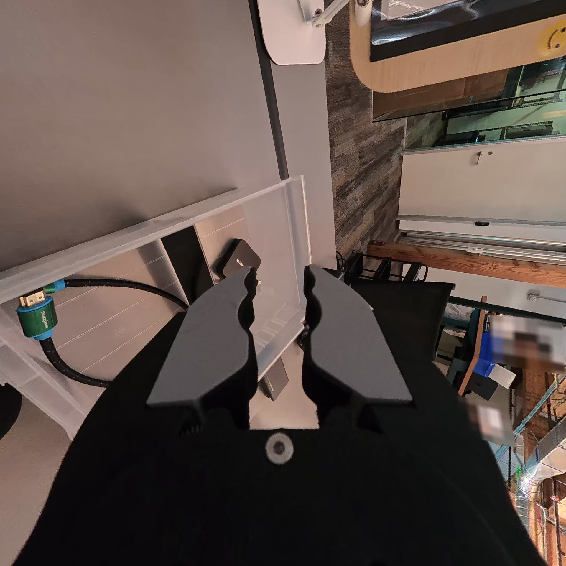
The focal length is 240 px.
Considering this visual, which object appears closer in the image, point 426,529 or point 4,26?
point 426,529

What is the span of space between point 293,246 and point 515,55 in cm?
29.4

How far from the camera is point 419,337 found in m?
0.912

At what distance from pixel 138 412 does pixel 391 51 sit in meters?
0.371

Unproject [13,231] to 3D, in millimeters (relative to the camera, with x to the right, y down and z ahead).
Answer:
(-200, -38, 176)

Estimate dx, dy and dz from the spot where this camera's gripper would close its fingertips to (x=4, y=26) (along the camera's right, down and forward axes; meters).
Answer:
(-0.179, -0.159, 0.009)

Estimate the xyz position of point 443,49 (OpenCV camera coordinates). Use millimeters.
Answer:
(165, -240, 244)

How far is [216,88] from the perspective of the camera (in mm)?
275

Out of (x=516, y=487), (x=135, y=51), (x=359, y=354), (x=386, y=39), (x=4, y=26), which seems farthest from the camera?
(x=516, y=487)

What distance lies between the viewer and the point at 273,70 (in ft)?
1.099

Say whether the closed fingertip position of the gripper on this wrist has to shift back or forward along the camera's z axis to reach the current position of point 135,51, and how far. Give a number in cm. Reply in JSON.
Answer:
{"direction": "forward", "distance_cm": 6.5}

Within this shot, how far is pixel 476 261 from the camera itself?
2.393 metres

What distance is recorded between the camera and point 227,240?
0.337 meters

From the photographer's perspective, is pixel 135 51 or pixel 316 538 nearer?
pixel 316 538

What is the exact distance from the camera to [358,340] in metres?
0.081

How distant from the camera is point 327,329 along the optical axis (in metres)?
0.086

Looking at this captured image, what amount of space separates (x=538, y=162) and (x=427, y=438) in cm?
416.8

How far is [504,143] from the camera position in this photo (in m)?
2.785

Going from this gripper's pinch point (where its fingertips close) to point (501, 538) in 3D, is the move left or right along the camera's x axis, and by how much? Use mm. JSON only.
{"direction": "right", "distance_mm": 39}

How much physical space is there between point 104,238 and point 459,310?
3.118 metres

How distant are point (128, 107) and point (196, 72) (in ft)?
0.294

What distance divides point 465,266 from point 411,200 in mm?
1672

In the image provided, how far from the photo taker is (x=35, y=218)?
184 millimetres

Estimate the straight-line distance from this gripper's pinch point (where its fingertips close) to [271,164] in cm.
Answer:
29.1

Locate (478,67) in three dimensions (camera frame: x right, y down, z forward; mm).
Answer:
(203, -224, 247)

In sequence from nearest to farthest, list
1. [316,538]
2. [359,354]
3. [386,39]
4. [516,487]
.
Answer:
[316,538]
[359,354]
[386,39]
[516,487]

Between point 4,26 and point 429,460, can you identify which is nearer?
point 429,460
